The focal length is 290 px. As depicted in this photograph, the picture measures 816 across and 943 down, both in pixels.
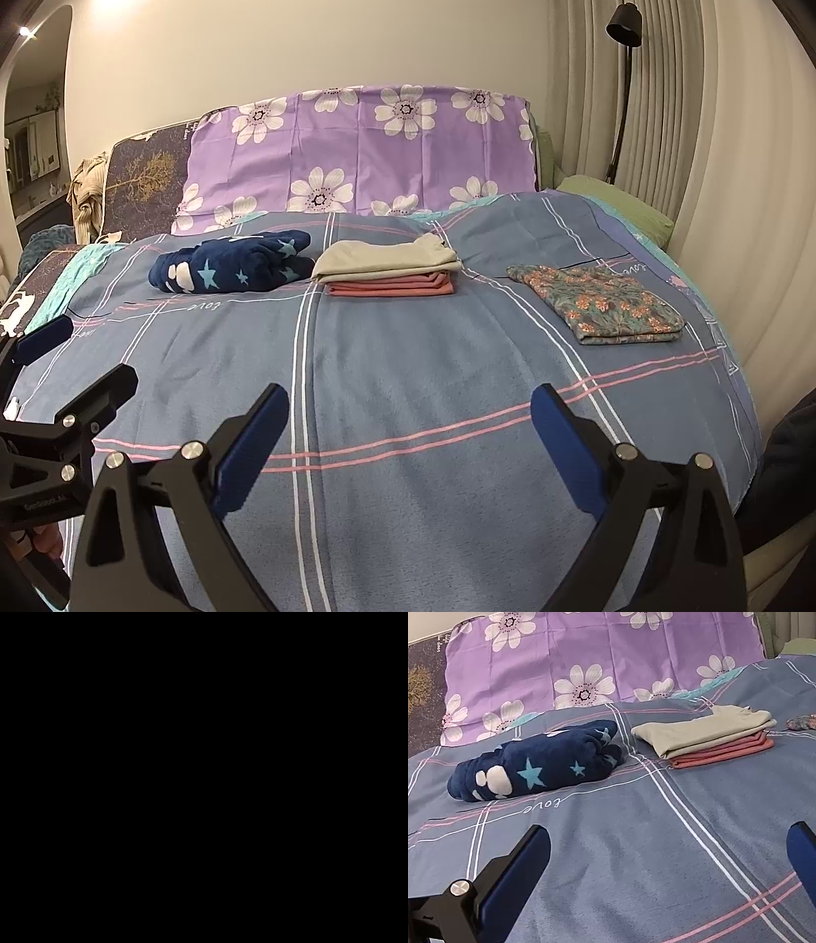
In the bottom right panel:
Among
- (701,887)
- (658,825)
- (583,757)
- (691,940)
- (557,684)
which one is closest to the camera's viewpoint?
(691,940)

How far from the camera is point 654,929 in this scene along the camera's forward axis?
0.779 feet

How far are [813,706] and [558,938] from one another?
0.78m

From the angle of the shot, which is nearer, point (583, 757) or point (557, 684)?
point (583, 757)

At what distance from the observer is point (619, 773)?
50.2cm

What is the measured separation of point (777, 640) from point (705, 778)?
4.321 feet

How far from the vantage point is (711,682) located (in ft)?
3.30

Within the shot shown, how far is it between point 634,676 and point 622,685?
2.50 inches

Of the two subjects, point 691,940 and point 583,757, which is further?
point 583,757

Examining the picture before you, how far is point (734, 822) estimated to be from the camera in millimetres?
327

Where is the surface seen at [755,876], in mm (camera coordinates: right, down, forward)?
(142, 107, 256)

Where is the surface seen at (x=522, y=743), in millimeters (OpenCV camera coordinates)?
(-169, -60, 520)

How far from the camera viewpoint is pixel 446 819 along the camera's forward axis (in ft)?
1.57

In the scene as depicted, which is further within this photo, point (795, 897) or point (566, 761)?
point (566, 761)

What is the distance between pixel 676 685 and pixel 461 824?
925 millimetres

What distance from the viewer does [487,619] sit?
3.376 ft

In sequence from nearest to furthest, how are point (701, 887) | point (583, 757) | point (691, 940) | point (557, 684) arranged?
point (691, 940), point (701, 887), point (583, 757), point (557, 684)

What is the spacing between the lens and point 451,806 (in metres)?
0.55

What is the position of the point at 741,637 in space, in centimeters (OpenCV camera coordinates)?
(57.5, -64.4, 110.4)

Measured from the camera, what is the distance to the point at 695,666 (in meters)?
1.10

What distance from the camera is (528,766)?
0.50 m

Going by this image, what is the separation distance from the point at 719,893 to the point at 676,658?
3.442ft

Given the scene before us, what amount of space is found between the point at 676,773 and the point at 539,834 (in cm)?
36.8
